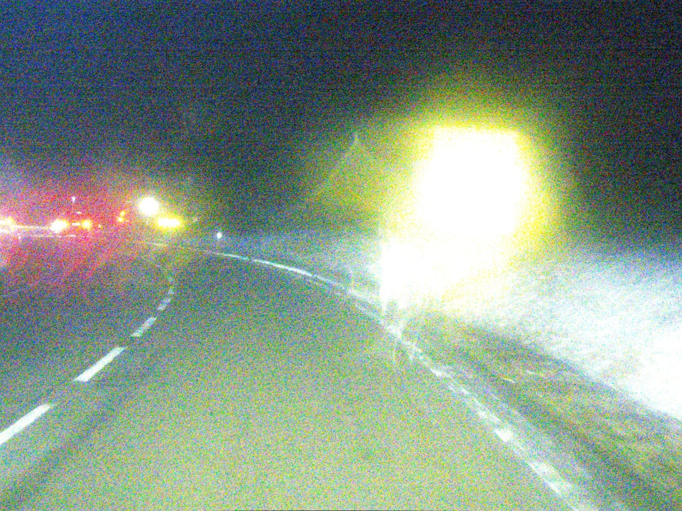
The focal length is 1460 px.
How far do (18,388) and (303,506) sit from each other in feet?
20.7

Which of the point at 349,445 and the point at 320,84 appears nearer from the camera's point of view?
the point at 349,445

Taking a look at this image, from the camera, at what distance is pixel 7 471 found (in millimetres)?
9197

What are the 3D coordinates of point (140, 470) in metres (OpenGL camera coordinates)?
(-1.26, -1.35, -9.19)

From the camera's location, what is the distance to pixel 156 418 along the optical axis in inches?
461

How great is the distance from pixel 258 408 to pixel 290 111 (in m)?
15.4

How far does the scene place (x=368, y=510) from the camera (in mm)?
7884

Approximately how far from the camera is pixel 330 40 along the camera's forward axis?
2686 cm

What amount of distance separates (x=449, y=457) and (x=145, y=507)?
2460 millimetres

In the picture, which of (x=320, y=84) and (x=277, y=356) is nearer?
(x=277, y=356)

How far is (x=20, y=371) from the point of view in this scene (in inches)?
594

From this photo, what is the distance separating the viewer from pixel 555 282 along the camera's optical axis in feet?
78.8

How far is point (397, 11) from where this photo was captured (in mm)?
26908

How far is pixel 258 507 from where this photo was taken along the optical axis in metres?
8.11

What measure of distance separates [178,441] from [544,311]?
1189 cm

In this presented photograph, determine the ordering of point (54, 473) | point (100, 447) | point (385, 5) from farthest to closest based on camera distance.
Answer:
point (385, 5), point (100, 447), point (54, 473)

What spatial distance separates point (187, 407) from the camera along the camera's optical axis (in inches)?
478

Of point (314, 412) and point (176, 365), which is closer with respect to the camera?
point (314, 412)

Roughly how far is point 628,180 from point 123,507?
19.9 m

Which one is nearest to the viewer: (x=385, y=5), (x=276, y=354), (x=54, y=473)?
(x=54, y=473)

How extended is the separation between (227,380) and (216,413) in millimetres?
2392

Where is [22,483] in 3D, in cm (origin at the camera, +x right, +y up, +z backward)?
(-192, -136, -876)

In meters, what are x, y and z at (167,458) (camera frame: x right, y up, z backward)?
(-1.14, -1.33, -9.56)
